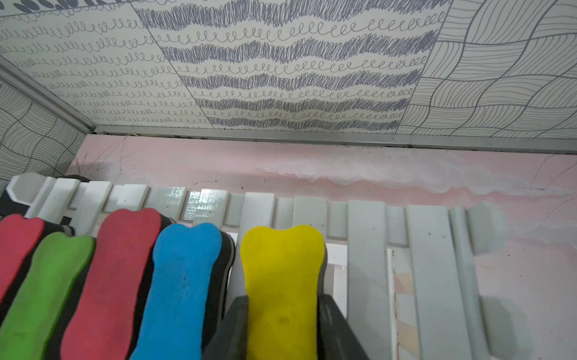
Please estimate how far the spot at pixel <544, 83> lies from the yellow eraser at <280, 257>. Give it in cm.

46.6

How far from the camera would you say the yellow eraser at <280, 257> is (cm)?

9.4

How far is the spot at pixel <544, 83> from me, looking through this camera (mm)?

335

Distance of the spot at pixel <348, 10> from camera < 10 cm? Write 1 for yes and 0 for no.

0

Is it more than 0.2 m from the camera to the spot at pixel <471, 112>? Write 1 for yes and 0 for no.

1

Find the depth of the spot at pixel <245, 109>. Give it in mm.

473

